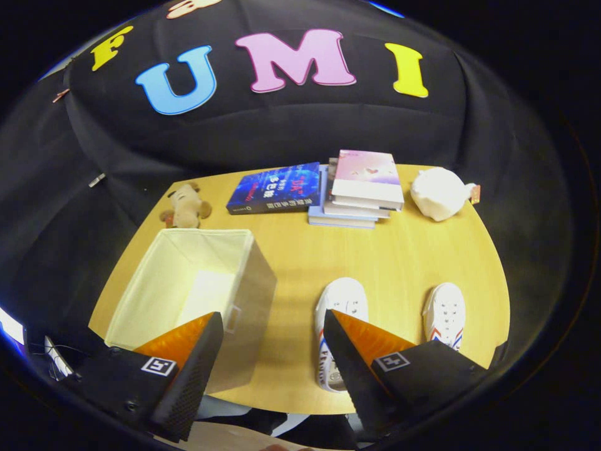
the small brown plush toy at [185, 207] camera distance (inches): 21.5
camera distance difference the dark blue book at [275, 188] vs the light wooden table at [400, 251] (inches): 4.9
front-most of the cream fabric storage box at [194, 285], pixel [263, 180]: cream fabric storage box at [194, 285]
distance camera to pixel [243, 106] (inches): 23.9
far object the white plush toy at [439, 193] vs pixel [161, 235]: white plush toy at [439, 193]
